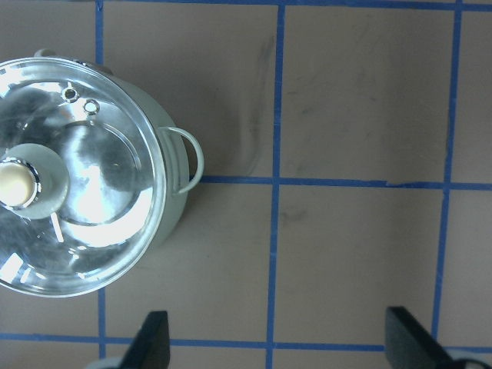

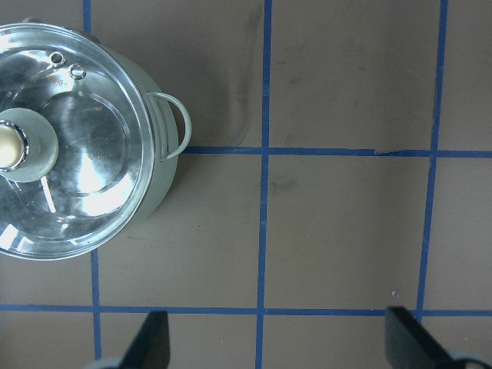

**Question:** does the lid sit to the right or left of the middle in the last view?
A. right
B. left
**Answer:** B

